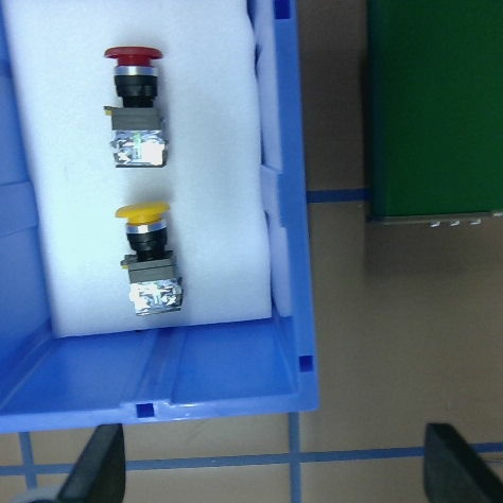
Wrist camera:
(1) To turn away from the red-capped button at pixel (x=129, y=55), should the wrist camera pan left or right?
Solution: right
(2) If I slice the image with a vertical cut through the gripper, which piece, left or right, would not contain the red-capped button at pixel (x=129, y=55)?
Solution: right
